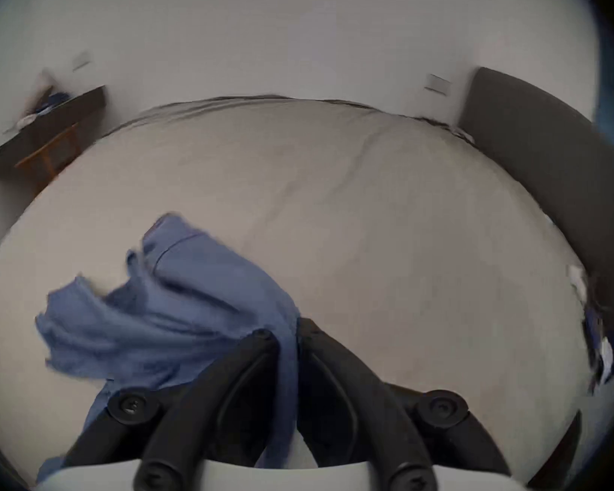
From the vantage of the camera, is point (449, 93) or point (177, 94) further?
point (449, 93)

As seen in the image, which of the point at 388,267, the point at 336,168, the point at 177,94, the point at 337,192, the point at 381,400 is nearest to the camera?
the point at 381,400

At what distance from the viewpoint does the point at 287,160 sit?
45.3 cm

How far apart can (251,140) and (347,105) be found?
0.724 meters

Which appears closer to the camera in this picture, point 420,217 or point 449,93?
point 420,217

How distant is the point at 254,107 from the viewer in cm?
76.9

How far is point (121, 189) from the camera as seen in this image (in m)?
0.339

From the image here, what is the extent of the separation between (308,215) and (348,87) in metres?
1.013

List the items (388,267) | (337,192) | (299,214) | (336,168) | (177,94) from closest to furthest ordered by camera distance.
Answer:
(388,267), (299,214), (337,192), (336,168), (177,94)

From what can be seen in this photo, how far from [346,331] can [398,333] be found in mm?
64

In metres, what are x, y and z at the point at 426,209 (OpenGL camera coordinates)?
(0.244, 0.069, -0.390)

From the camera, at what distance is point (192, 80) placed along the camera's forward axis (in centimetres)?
77.7

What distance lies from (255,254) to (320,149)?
1.204ft

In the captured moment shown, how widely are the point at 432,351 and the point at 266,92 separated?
1210 millimetres

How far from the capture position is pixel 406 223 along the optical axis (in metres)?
0.353

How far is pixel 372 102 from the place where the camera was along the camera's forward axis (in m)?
0.991

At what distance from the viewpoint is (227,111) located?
0.725 m

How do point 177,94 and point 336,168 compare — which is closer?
point 336,168

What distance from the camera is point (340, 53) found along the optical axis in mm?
772

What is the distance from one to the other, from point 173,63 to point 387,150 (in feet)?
3.745

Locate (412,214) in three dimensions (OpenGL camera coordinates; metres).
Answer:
(0.199, 0.054, -0.370)

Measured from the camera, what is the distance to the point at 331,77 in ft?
2.884

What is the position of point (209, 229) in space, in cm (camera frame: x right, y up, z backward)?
(-14.4, 2.2, -29.3)
